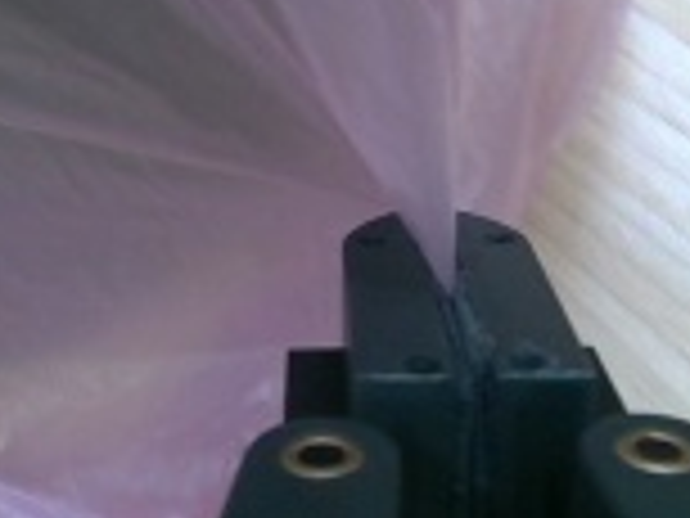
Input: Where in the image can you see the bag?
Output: (439, 164)
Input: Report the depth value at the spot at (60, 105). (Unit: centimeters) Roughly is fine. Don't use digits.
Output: Seventeen centimetres.
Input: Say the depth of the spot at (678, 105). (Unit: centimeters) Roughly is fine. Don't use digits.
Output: Sixteen centimetres.
